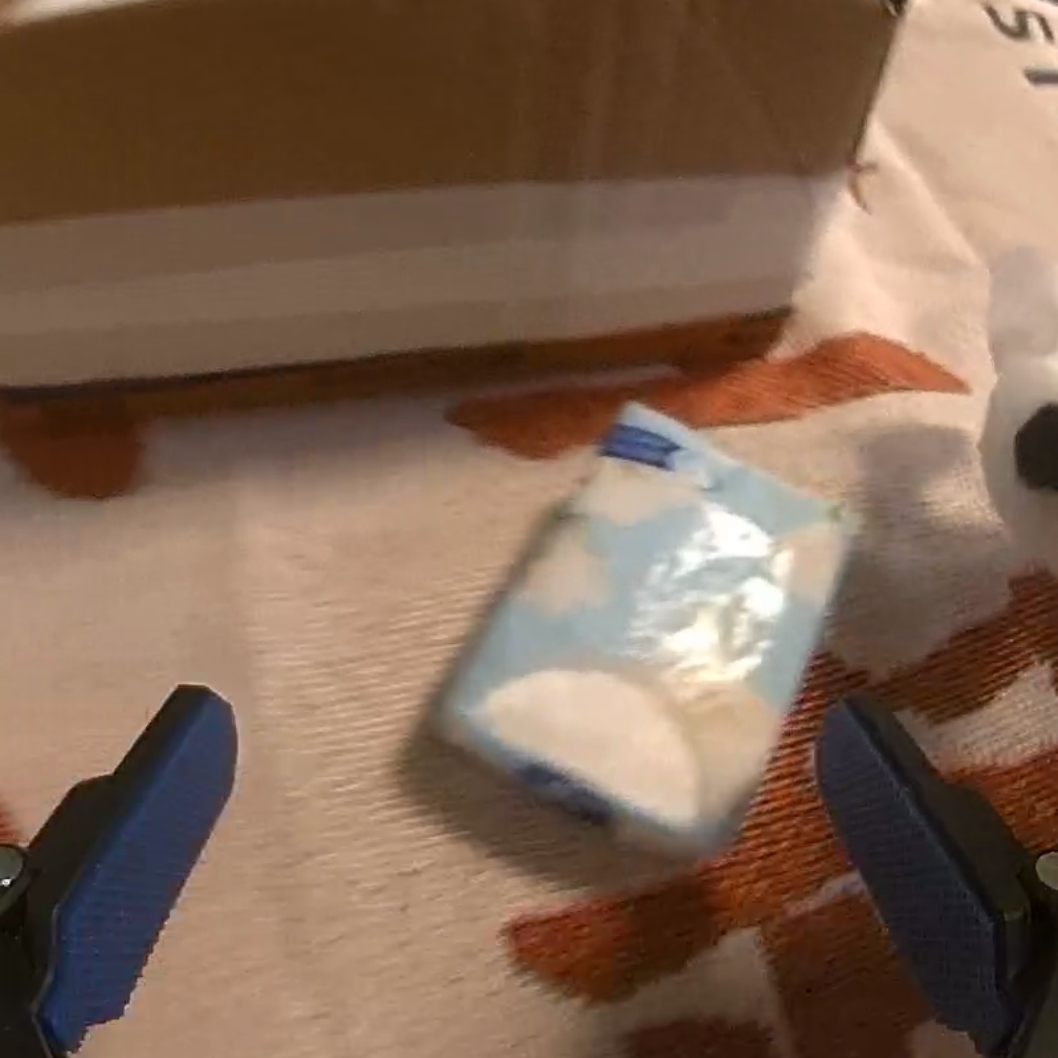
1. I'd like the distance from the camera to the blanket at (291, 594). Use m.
0.164
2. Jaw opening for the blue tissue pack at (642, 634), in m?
0.052
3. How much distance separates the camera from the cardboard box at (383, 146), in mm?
137
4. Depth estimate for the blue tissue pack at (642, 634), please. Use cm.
13.2
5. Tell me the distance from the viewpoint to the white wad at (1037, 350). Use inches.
5.2
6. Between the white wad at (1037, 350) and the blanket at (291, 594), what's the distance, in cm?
15.7
